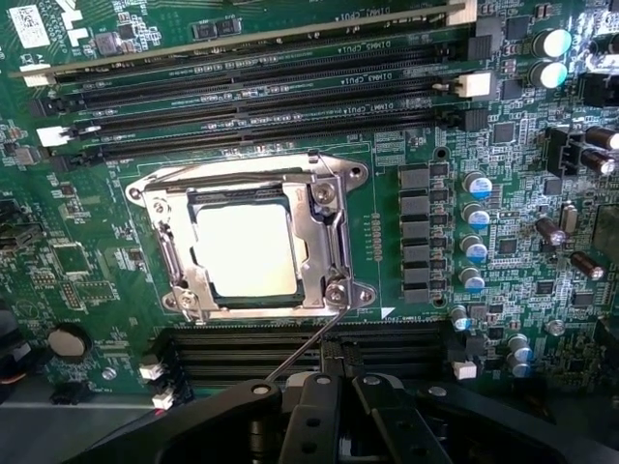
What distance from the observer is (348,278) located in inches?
6.39

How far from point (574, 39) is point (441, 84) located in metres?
0.044

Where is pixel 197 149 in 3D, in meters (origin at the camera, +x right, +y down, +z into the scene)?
(-0.044, -0.034, 0.149)

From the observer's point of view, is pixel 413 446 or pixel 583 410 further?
pixel 583 410

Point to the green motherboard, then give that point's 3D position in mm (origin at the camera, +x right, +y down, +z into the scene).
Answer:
(101, 295), at (-105, 30, 190)

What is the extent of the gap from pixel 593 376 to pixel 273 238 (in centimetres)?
16.2

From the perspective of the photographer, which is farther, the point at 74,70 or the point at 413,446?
the point at 74,70

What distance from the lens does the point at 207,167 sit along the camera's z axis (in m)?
0.152

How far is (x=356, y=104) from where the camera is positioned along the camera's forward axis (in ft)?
0.444

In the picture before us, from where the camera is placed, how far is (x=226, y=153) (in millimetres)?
148

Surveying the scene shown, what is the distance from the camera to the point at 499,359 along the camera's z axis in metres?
0.178

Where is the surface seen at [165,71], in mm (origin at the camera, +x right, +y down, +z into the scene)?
(-52, -60, 137)

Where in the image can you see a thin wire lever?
(294, 355)

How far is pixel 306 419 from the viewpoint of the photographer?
8.4 cm

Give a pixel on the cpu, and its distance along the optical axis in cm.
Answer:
(245, 251), 16.0 cm

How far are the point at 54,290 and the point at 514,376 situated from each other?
23.2 cm

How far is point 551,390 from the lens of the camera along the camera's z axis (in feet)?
0.596

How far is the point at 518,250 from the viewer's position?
15.4 centimetres

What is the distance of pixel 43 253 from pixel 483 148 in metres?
0.202

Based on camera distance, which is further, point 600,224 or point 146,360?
point 146,360
